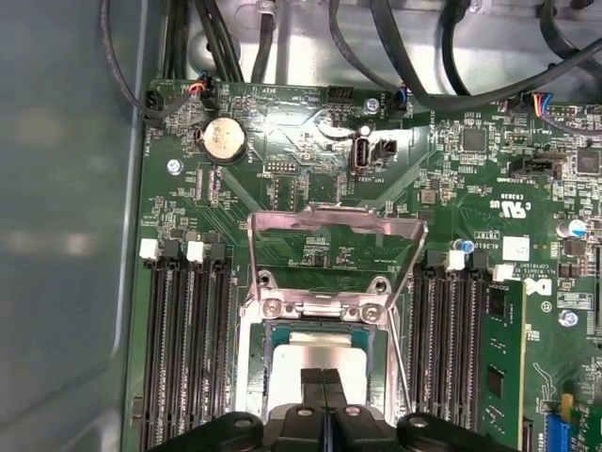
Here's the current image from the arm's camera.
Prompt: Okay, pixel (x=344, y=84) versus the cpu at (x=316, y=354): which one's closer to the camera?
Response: the cpu at (x=316, y=354)

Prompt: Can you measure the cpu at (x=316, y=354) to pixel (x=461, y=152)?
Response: 0.120 m

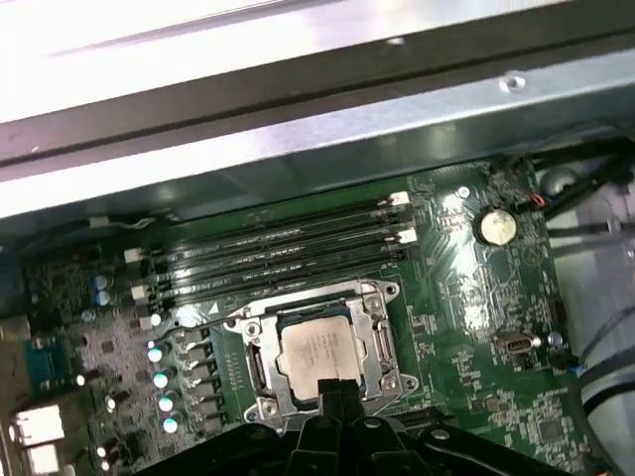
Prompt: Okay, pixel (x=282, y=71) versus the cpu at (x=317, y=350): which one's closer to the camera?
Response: pixel (x=282, y=71)

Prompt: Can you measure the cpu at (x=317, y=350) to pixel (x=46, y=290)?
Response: 0.163 m

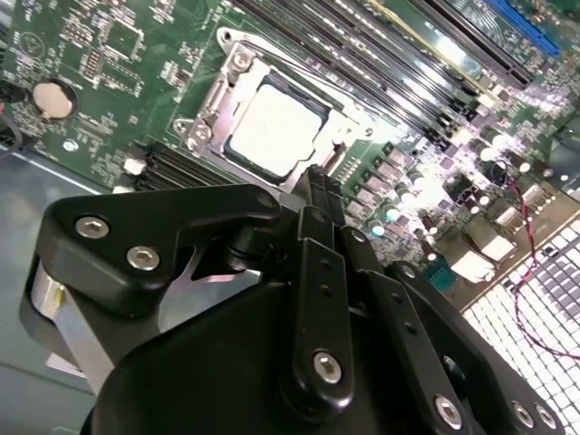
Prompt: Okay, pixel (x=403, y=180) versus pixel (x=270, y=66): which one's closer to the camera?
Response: pixel (x=270, y=66)

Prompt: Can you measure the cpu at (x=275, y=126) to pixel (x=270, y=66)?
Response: 0.031 m

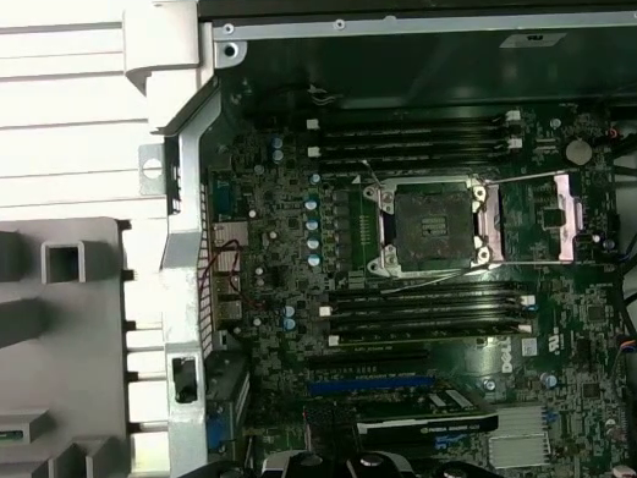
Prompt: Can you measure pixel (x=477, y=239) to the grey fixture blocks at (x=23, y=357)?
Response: 0.357 m

